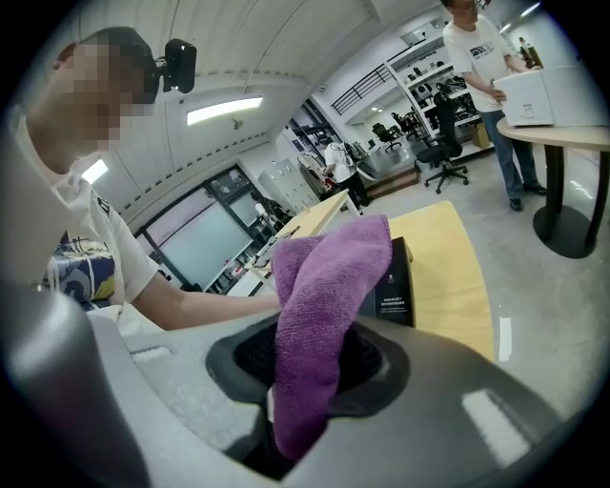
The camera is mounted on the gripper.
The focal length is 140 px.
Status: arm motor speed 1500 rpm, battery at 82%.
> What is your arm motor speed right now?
1500 rpm
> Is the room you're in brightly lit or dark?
The room is brightly lit, with lights on the ceiling.
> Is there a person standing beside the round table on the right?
Yes, a person in a white T-shirt and jeans is standing there.
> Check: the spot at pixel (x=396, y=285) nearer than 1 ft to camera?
yes
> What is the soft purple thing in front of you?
A cloth towel.
